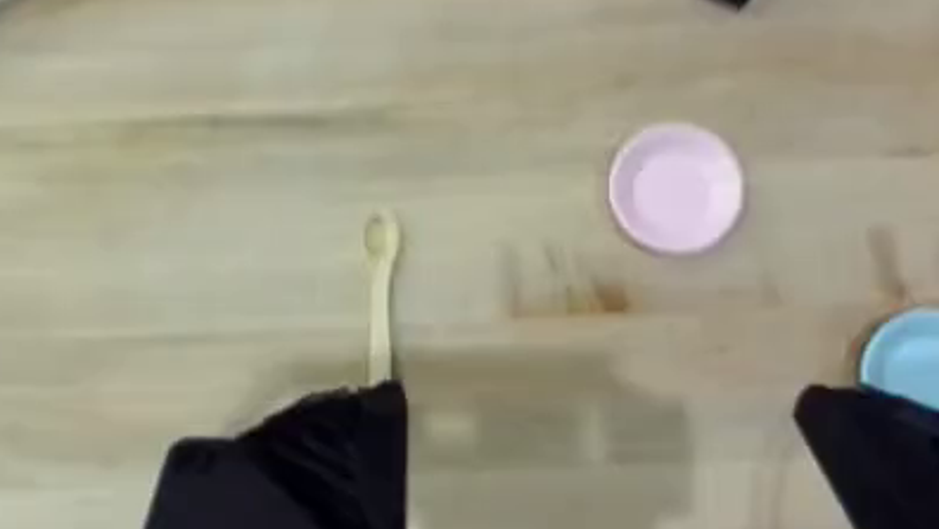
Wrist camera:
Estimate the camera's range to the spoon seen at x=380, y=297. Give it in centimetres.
I'd estimate 52.5 centimetres.
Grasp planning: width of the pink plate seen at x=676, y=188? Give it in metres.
It measures about 0.080 metres.
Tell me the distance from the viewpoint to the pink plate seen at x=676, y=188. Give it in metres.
Looks like 0.521 metres.
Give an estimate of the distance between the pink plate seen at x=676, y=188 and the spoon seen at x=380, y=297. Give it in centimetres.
Straight line: 19.1 centimetres.
